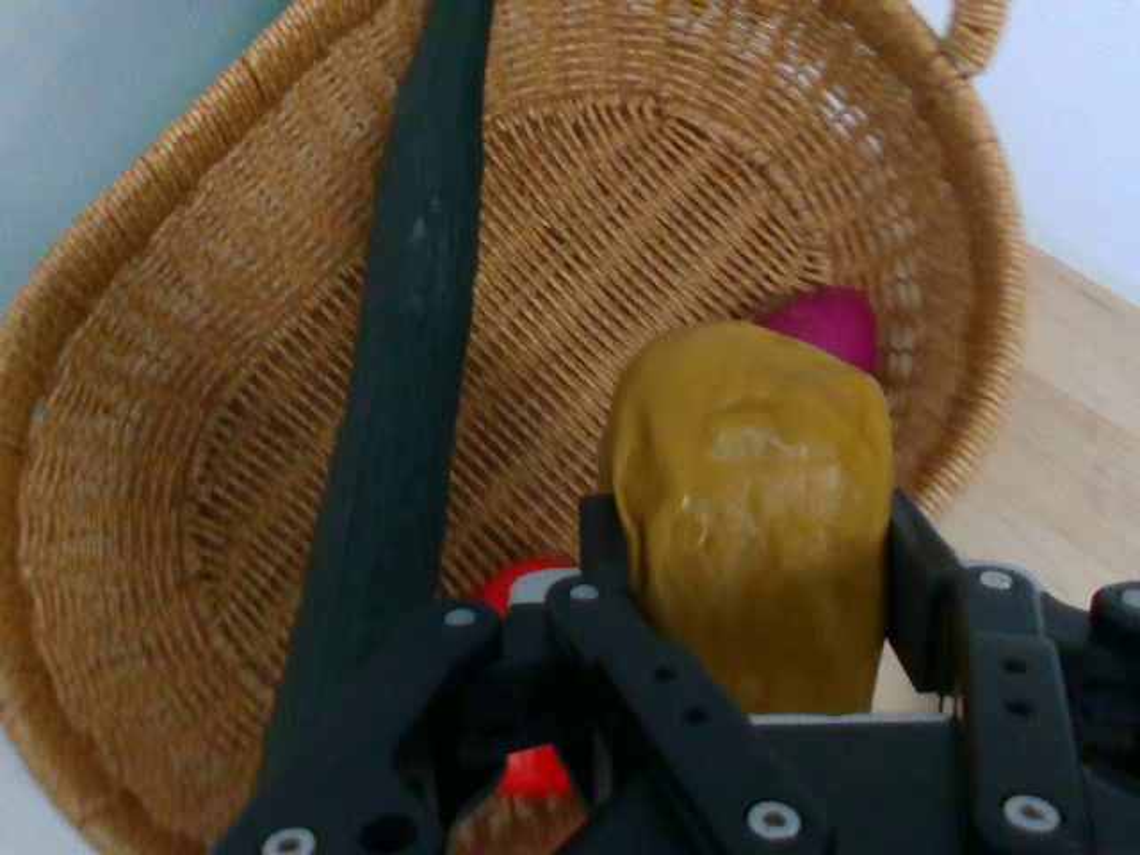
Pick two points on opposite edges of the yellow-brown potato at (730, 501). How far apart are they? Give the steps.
Actual span: about 4.3 cm
Opposite edges: (617, 501), (889, 501)
Apparent span = 889 - 617 = 272 px
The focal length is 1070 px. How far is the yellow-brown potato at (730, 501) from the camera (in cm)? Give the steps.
Distance = focal length * actual span / apparent span = 1070 * 4.3 / 272 = 16.9 cm
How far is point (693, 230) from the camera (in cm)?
41.5
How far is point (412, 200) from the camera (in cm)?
33.3
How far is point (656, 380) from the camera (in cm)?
17.9
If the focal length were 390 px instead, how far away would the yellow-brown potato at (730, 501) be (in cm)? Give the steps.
Distance = focal length * actual span / apparent span = 390 * 4.3 / 272 = 6.2 cm
